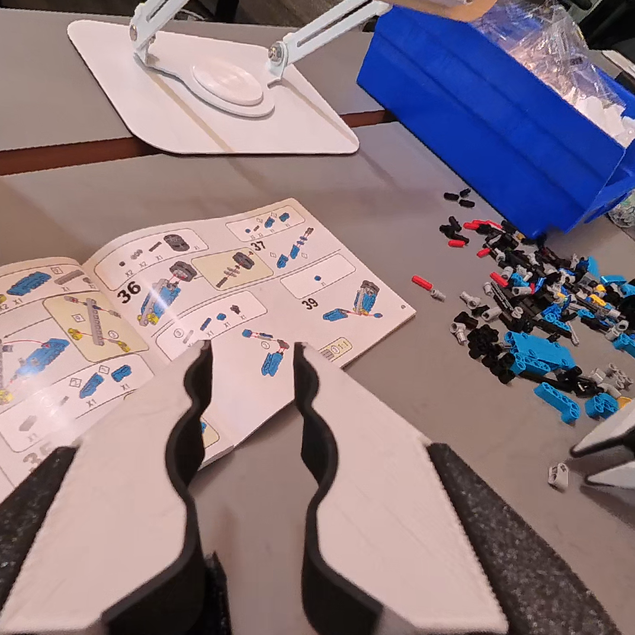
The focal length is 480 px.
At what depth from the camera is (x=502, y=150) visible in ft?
1.666

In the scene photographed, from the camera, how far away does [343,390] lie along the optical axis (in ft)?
0.365

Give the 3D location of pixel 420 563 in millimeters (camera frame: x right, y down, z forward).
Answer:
(15, 37, 69)

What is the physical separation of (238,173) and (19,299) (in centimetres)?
21.1

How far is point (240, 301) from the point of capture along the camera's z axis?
26.8 cm

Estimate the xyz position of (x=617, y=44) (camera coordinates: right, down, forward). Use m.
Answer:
(1.373, -1.241, 2.692)

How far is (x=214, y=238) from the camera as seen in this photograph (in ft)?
0.979

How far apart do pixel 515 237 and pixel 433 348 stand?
221mm

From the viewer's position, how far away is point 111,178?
0.306 meters

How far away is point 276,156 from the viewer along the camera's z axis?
16.22 inches

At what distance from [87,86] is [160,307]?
0.217 meters

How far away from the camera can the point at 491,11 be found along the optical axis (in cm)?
54.5

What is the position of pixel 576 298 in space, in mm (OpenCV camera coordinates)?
(225, -11, 468)

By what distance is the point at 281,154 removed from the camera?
0.418m

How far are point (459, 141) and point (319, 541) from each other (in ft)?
1.715

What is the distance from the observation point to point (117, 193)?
0.298 meters
